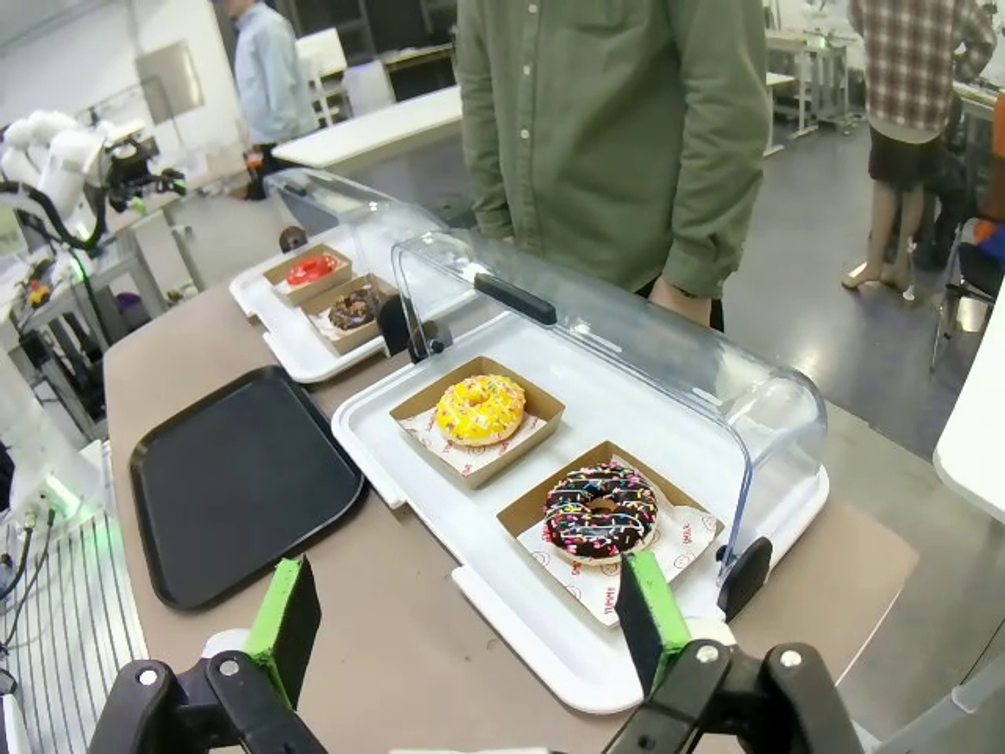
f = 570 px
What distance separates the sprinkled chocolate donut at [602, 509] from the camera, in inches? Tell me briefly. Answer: Depth: 17.3 inches.
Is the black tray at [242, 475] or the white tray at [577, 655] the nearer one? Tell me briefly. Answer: Should be the white tray.
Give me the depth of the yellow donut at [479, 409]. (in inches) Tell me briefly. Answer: That's 22.4 inches.
